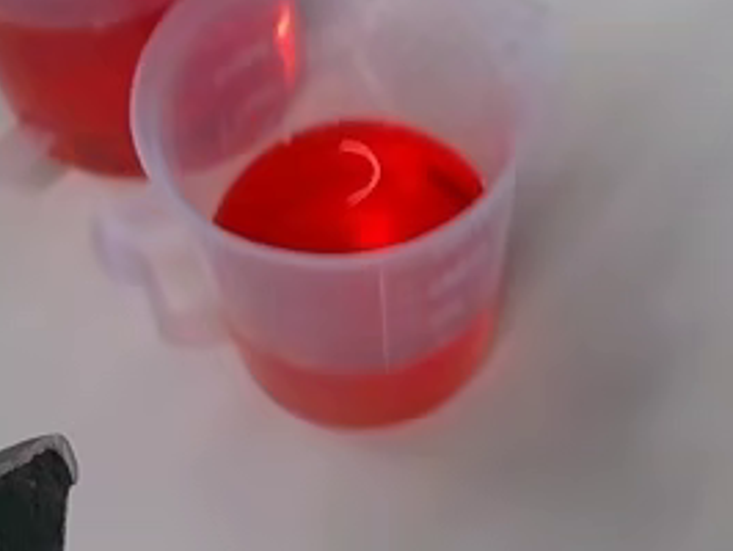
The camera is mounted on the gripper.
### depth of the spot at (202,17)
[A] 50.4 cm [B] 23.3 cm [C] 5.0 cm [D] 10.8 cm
B

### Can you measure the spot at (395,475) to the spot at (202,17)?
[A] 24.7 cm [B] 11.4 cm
B

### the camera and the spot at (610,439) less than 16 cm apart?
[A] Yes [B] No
B

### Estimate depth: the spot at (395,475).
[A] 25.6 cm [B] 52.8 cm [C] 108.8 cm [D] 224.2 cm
A

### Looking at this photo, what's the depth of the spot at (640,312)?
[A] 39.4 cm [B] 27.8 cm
B

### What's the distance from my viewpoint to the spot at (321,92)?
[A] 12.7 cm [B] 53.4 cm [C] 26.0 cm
C

